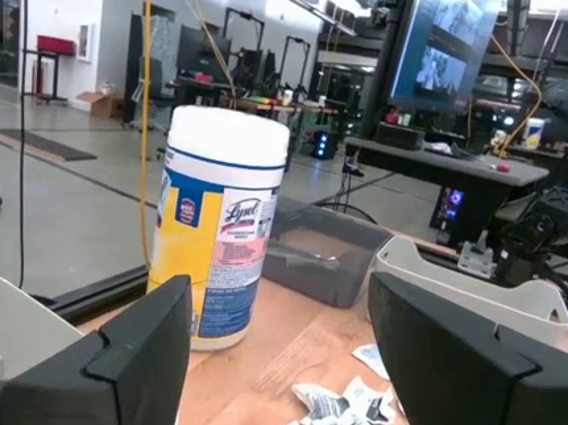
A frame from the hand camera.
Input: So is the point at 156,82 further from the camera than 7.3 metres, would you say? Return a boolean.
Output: false
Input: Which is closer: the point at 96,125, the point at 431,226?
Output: the point at 431,226
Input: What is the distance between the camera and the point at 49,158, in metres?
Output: 3.7 metres
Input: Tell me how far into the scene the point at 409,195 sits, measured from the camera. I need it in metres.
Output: 4.9 metres
